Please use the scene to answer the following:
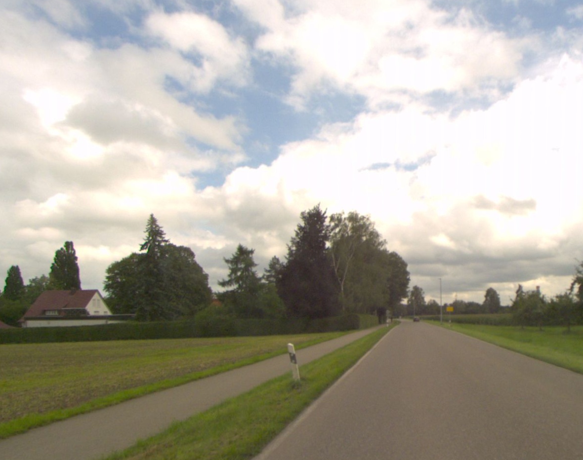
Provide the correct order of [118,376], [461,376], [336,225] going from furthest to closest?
[336,225], [118,376], [461,376]

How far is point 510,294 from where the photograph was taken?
192ft

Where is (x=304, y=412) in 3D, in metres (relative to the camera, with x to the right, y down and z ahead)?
(0.22, 3.10, 7.53)

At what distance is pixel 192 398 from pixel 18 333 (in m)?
89.7

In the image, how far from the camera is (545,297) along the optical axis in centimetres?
5032

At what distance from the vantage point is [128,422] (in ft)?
33.3

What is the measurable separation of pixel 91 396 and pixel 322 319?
184 ft

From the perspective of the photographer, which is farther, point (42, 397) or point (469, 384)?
point (42, 397)

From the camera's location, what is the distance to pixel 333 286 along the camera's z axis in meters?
72.0

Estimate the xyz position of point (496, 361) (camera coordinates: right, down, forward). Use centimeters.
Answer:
(715, 443, 1417)

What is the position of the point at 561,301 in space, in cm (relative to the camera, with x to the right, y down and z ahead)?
(2698, 650, 3999)

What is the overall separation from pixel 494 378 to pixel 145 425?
8.06 meters

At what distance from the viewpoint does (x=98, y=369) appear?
27048 millimetres

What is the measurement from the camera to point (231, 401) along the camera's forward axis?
1176 cm

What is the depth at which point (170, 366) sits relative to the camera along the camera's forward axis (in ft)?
82.1

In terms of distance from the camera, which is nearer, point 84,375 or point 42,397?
point 42,397

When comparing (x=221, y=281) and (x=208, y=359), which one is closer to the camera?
(x=208, y=359)

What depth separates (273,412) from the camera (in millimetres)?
7694

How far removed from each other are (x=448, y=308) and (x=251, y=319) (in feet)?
104

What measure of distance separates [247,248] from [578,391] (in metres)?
75.4

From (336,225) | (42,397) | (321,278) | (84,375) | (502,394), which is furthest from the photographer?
(336,225)

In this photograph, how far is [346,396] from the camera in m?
8.98

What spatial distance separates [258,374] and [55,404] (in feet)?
20.1
